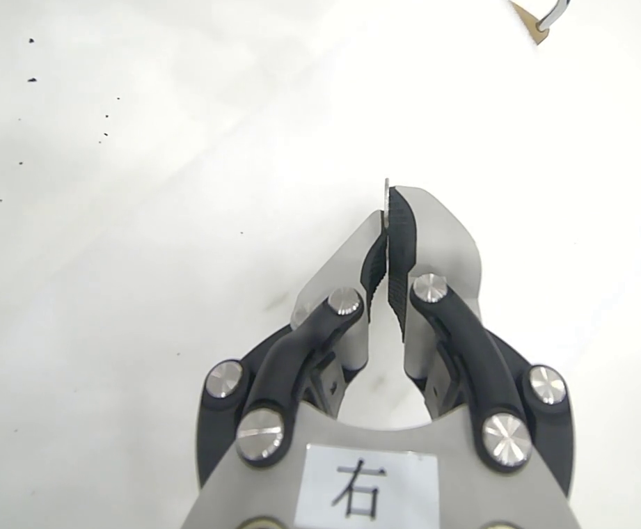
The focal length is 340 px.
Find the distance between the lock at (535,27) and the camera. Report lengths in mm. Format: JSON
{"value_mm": 158}
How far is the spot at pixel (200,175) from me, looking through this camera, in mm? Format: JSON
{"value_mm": 159}
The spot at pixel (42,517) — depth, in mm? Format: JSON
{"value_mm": 147}
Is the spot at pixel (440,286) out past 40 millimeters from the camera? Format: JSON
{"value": true}
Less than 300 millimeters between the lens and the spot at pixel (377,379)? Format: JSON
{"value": true}
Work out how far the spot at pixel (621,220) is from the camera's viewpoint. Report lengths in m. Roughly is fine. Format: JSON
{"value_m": 0.19}
